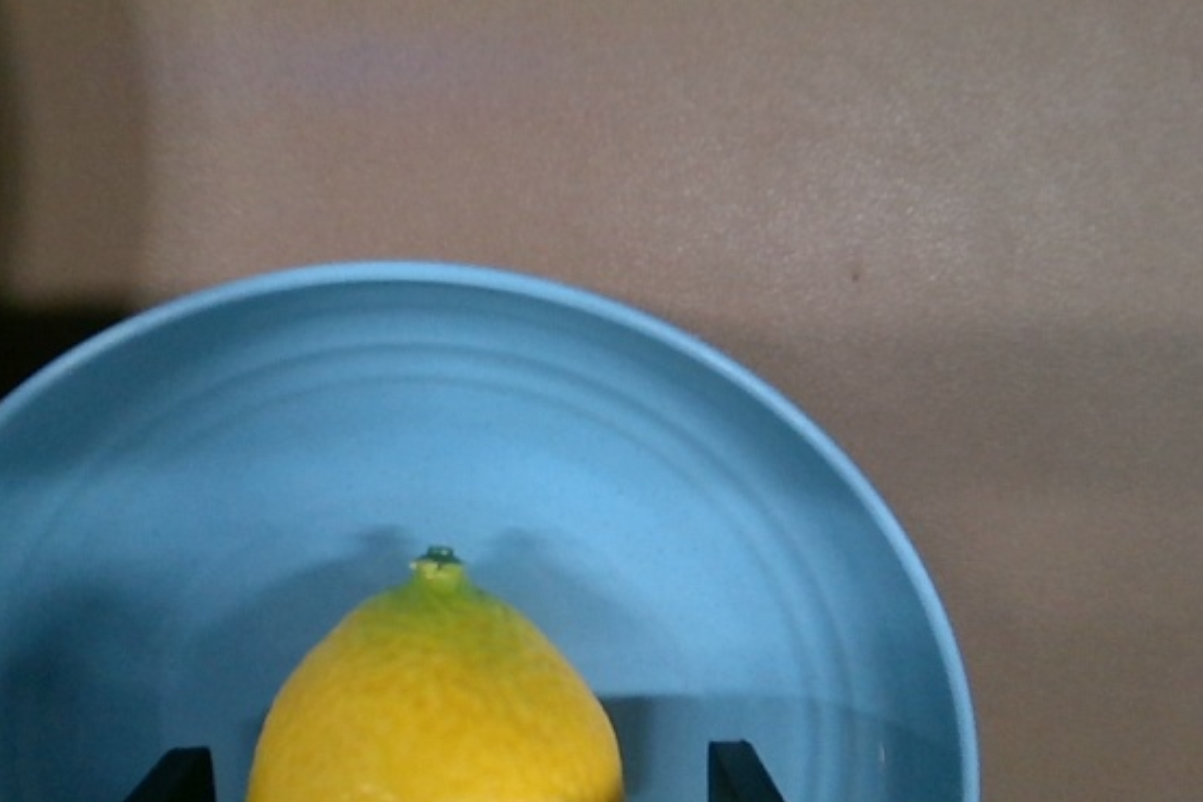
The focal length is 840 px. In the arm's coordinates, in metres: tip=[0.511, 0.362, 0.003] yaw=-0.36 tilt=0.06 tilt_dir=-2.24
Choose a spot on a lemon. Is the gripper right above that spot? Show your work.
Lemon: at (438, 774)
Going straight down, the gripper lands at: (465, 745)
Gap right in the picture ≈ 0.001 m
Gap up in the picture ≈ 0.027 m (measured parallel to the ground, though from here the point appears below the landing spot)
Picture right, in the arm's axes = (cos(yaw), sin(yaw)) = (cos(-0.36), sin(-0.36)) = (0.936, -0.352)
Picture up, in the arm's axes = (-sin(yaw), cos(yaw)) = (0.352, 0.936)
Move = gap right * picture right + gap up * picture up = 0.001 * (0.936, -0.352) + 0.027 * (0.352, 0.936) = (0.010, 0.025) m
New position = tip + move = (0.511, 0.362) + (0.010, 0.025) = (0.521, 0.387) m
Length of the move = sqrt(0.010^2 + 0.025^2) = 0.027 m
Lined up (within 0.02 m)? 0.027 >= 0.02, so no
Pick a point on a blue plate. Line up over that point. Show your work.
Blue plate: at (686, 471)
Going straight down, the gripper lands at: (465, 745)
Gap right in the picture ≈ 0.041 m
Gap up in the picture ≈ 0.058 m
Picture right, in the arm's axes = (cos(yaw), sin(yaw)) = (cos(-0.36), sin(-0.36)) = (0.936, -0.352)
Picture up, in the arm's axes = (-sin(yaw), cos(yaw)) = (0.352, 0.936)
Move = gap right * picture right + gap up * picture up = 0.041 * (0.936, -0.352) + 0.058 * (0.352, 0.936) = (0.059, 0.040) m
New position = tip + move = (0.511, 0.362) + (0.059, 0.040) = (0.570, 0.402) m
Length of the move = sqrt(0.059^2 + 0.040^2) = 0.071 m
Lined up before the move (within 0.02 m)? 0.071 >= 0.02, so no
